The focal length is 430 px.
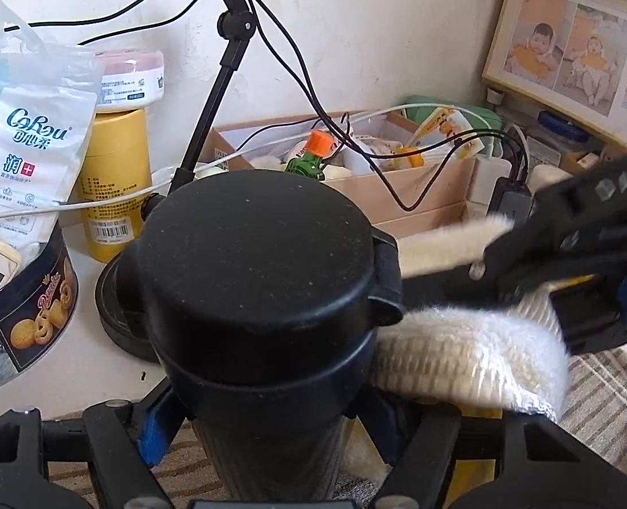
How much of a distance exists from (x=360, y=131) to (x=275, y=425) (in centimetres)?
52.0

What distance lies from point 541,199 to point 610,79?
22.16 inches

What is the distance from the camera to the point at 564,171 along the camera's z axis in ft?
1.52

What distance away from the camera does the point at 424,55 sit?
0.58 metres

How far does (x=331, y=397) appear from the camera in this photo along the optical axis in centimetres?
9.8

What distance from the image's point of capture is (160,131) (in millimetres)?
458

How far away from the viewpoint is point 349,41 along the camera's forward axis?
514mm

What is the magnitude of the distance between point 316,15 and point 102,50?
0.852ft

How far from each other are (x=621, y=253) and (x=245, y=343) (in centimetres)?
11.2

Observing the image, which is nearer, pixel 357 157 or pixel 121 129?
pixel 121 129

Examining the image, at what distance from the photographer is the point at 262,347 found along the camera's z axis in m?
0.08

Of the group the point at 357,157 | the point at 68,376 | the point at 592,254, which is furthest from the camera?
the point at 357,157

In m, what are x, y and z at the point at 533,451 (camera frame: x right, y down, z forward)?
(0.050, 0.042, 0.078)

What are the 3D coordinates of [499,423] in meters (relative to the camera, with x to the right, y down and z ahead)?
(0.046, 0.040, 0.090)

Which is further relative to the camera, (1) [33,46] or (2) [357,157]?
(2) [357,157]

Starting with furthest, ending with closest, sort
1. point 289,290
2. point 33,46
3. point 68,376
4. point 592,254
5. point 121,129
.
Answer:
point 121,129, point 68,376, point 33,46, point 592,254, point 289,290

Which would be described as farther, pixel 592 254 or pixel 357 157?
pixel 357 157

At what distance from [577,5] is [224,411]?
708 millimetres

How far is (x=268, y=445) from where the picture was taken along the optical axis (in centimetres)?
10.6

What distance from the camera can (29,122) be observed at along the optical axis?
228 millimetres

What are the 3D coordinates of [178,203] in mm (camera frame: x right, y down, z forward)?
(-31, -12, 94)

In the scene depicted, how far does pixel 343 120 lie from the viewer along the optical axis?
564 mm

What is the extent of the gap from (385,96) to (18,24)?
500 mm
